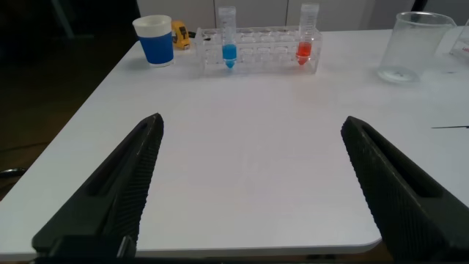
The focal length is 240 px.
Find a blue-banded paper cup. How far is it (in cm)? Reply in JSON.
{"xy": [152, 26], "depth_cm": 45.9}
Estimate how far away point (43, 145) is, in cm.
147.1
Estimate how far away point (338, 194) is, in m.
0.254
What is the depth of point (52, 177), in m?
0.290
